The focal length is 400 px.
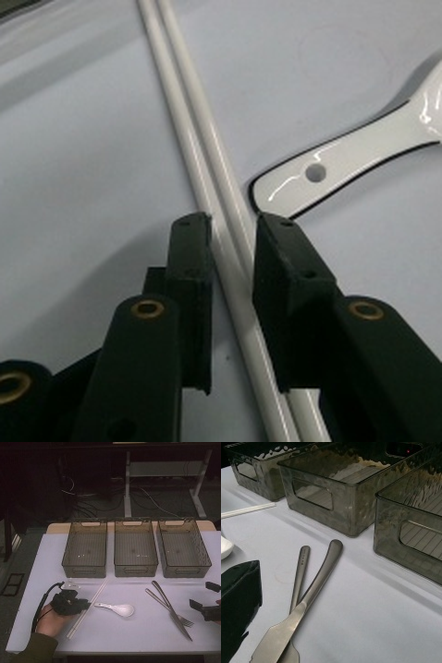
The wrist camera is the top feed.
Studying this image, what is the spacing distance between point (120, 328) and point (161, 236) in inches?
2.21

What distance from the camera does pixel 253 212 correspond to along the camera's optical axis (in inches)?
4.59

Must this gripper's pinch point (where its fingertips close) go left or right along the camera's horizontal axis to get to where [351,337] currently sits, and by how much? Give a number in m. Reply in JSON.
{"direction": "right", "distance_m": 0.018}

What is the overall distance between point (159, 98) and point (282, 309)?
3.69 inches

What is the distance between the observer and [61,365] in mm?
87

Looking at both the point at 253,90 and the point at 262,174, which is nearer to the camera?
the point at 262,174

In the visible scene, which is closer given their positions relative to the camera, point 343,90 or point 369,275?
point 369,275

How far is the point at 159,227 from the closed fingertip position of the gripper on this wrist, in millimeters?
23

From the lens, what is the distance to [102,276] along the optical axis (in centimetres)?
11.5

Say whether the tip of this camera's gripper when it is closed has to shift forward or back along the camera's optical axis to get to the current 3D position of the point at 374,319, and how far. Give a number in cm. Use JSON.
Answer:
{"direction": "back", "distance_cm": 4.6}

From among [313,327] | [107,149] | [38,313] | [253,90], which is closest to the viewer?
[313,327]

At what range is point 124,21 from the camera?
0.15 meters

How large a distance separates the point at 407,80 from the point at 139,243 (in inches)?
5.13

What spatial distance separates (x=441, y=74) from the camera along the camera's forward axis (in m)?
0.16

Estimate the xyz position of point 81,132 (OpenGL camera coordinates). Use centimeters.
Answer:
(-4.6, 2.9, -12.9)

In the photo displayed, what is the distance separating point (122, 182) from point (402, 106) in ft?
0.36

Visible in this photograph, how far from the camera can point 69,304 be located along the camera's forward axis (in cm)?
11.0

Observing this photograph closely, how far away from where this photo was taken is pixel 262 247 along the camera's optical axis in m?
0.09

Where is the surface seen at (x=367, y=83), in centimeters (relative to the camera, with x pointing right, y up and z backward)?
(5.8, 5.5, -16.3)

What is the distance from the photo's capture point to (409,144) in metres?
0.15

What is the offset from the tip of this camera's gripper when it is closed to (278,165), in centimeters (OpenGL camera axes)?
(1.6, 2.6, -1.8)

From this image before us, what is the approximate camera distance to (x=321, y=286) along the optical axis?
7.4 centimetres

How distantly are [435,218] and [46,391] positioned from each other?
12.9 centimetres

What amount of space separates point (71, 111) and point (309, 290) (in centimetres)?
10.0

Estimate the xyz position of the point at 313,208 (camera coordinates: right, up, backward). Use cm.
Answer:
(2.8, 0.4, -12.5)

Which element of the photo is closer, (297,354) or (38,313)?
(297,354)

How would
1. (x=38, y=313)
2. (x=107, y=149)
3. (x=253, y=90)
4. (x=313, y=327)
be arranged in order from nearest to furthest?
(x=313, y=327), (x=38, y=313), (x=107, y=149), (x=253, y=90)
